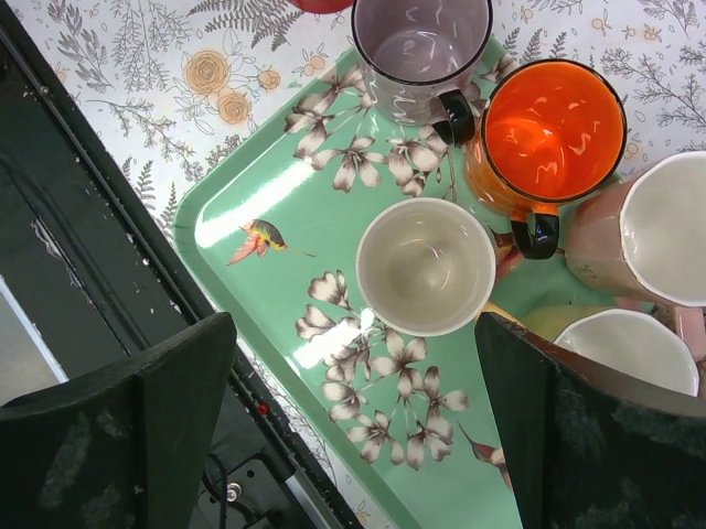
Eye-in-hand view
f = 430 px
For a loop over y counting up from 0 in top-left-origin pixel coordinates, which is reached first, the black handle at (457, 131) or the pink mug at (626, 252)? -> The black handle.
Is the left half of the image free of the pink mug? -> Yes.
If the arm slides the pink mug to the left in the image, does that move it toward or away from the black handle? -> Toward.
Hand placement for shoving the black handle toward the gripper: right or left side of it, from the camera's view? -> Right.
